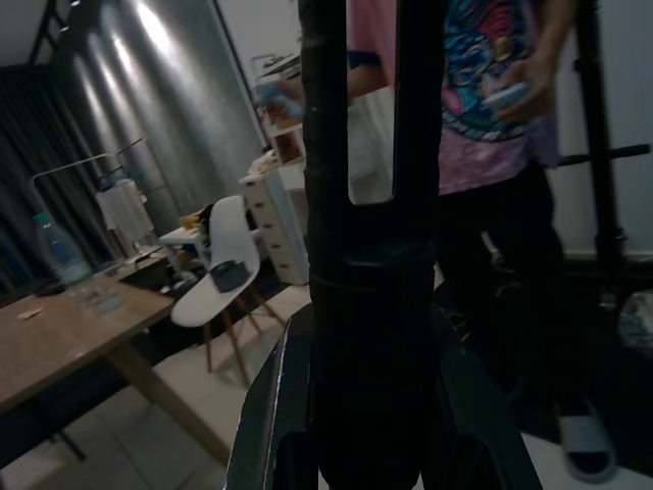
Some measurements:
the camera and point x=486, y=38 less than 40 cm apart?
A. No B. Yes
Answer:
A
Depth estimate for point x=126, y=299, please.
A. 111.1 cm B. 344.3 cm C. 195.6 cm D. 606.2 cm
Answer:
A
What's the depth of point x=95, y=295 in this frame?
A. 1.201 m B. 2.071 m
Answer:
A
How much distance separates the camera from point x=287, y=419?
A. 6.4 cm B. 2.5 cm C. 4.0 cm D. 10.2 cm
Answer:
A
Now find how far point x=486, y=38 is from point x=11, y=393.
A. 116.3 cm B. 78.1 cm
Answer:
A
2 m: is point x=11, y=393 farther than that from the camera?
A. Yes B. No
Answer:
B
